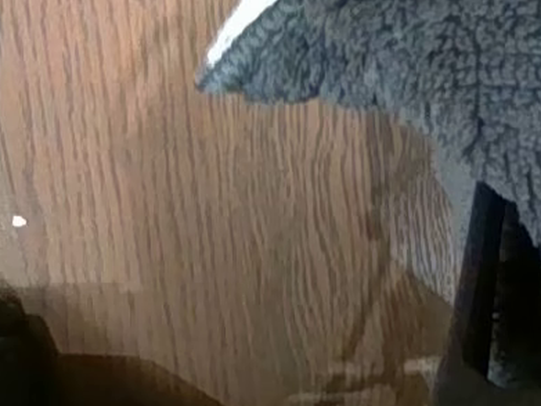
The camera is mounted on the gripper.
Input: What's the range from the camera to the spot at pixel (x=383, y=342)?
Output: approximately 573 millimetres
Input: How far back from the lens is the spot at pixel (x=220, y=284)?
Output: approximately 578 millimetres
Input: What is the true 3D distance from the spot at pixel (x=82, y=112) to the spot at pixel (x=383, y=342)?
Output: approximately 224 millimetres
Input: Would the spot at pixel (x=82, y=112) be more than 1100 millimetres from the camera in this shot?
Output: no
